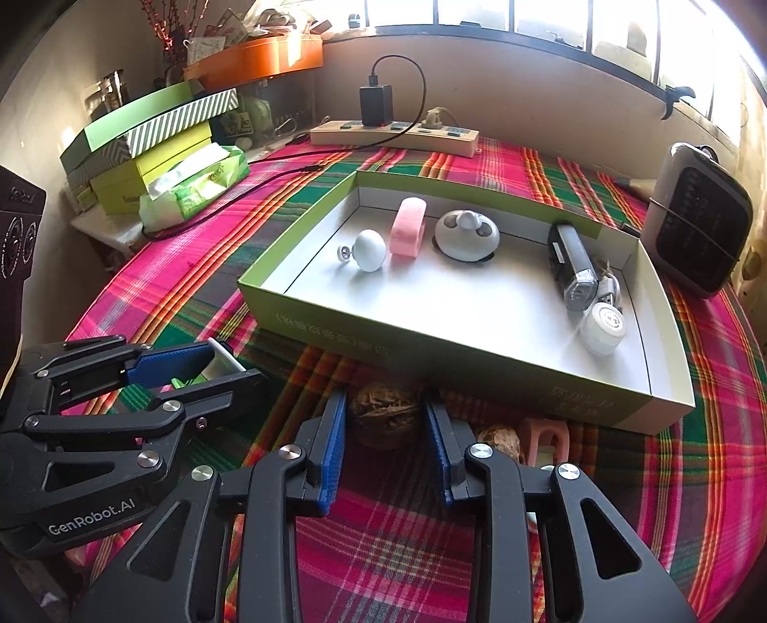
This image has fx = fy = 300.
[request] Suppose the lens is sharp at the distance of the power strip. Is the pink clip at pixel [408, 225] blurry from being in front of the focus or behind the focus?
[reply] in front of the focus
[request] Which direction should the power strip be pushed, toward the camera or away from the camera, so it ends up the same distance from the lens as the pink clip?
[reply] toward the camera
